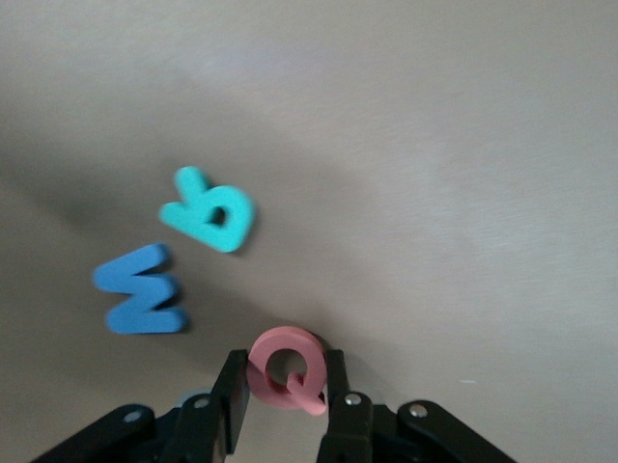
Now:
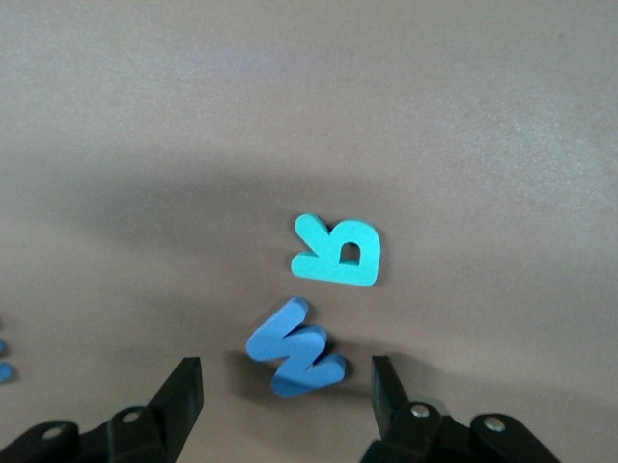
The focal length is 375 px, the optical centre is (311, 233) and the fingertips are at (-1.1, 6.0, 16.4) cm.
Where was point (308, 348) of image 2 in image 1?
[152, 293]
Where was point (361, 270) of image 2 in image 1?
[224, 235]
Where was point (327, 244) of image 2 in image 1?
[201, 201]
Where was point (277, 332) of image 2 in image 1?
[128, 268]
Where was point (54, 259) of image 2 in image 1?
out of view
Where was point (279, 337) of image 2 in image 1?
[128, 273]
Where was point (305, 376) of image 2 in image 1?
[141, 318]
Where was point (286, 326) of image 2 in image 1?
[138, 266]
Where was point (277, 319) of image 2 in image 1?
[132, 257]
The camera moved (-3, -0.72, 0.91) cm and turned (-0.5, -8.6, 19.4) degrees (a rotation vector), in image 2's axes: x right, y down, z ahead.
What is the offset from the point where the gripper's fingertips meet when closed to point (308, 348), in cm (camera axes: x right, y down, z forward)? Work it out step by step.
Match in image 1: (152, 293)
Lens distortion: small
Without the rotation = (152, 293) rotated by (0.5, 8.6, -19.4) degrees = (241, 325)
Parallax in x = 241 − 308 = -67 px
Pixels from centre = 241 − 311 = -70 px
Depth = (focal length × move right − pixels from centre × move ahead) ÷ parallax = (375 × (-3) − (-70) × 0.91) ÷ (-67) = (-1125 − (-63.7)) ÷ (-67) = -1061.3 ÷ (-67) = 15.8 cm
Right of the camera = (x − centre x) × depth ÷ focal length = (308 − 311) × 15.8 ÷ 375 = -0.1 cm
Down from the camera = (y − centre y) × depth ÷ focal length = (348 − 233) × 15.8 ÷ 375 = 4.8 cm
From the fingertips = (right, down, depth) − fingertips = (-0.1, 4.8, 15.8) − (-1.1, 6.0, 16.4) = (1.0, -1.2, -0.6) cm
Between the fingers? maybe
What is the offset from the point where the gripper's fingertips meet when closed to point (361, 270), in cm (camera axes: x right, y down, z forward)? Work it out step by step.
Match in image 1: (224, 235)
Lens distortion: small
Without the rotation = (224, 235) rotated by (0.5, 8.6, -19.4) degrees = (286, 251)
Parallax in x = 286 − 361 = -75 px
Pixels from centre = 286 − 311 = -25 px
Depth = (focal length × move right − pixels from centre × move ahead) ÷ parallax = (375 × (-3) − (-25) × 0.91) ÷ (-75) = (-1125 − (-22.75)) ÷ (-75) = -1102.25 ÷ (-75) = 14.7 cm
Right of the camera = (x − centre x) × depth ÷ focal length = (361 − 311) × 14.7 ÷ 375 = 2.0 cm
Down from the camera = (y − centre y) × depth ÷ focal length = (270 − 233) × 14.7 ÷ 375 = 1.5 cm
From the fingertips = (right, down, depth) − fingertips = (2.0, 1.5, 14.7) − (-1.1, 6.0, 16.4) = (3.1, -4.5, -1.7) cm
Between the fingers? no
